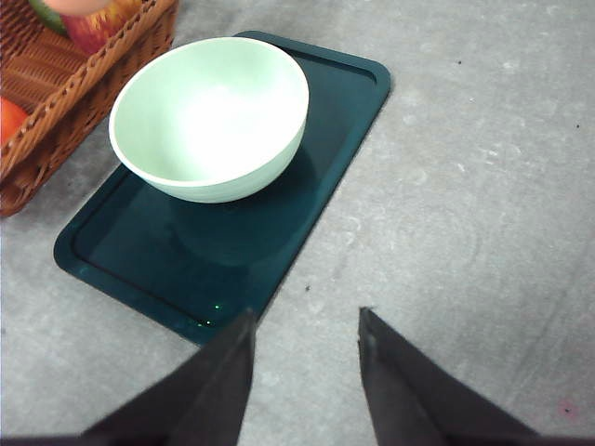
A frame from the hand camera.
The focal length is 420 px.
Input: Grasp planning: width of the bowl at <207, 123> in centimetres? Return JSON.
Output: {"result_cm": 13.1}
Input: Checking: how far is the tray at <189, 264> from the bowl at <207, 123> in centimetres? Return JSON.
Output: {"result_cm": 11.6}
Input: Which is nearer to us in this shot, the tray at <189, 264> or the bowl at <207, 123>? Return JSON.
Output: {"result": "tray"}
